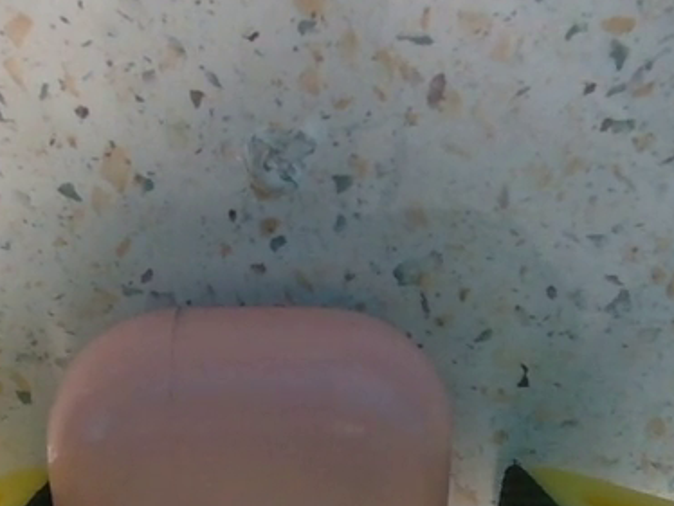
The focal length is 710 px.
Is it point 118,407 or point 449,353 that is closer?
point 118,407

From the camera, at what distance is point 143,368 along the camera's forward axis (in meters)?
0.071

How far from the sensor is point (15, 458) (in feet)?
0.292

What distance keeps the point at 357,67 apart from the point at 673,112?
0.125 feet

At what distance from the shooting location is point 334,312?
8.2cm

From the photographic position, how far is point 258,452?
0.072 m

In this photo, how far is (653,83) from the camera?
8.5cm

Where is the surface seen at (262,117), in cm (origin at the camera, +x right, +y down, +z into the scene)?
(-0.9, -1.5, 8.0)

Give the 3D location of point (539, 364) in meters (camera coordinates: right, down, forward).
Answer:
(0.026, 0.015, 0.094)

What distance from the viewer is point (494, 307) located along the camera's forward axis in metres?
0.091

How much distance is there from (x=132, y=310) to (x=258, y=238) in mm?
18

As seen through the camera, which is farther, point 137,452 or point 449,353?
point 449,353

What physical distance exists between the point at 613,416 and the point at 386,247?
40mm

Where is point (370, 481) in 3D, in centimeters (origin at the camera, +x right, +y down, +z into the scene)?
(0.3, 2.4, 7.4)

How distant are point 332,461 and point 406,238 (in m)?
0.028

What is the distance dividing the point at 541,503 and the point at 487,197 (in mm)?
36

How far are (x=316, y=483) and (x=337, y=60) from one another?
0.151 ft

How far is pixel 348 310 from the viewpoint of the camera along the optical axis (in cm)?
8.3

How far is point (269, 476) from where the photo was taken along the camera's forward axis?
0.073m

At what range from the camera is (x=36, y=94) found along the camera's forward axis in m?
0.076

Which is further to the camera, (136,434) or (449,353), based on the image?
(449,353)
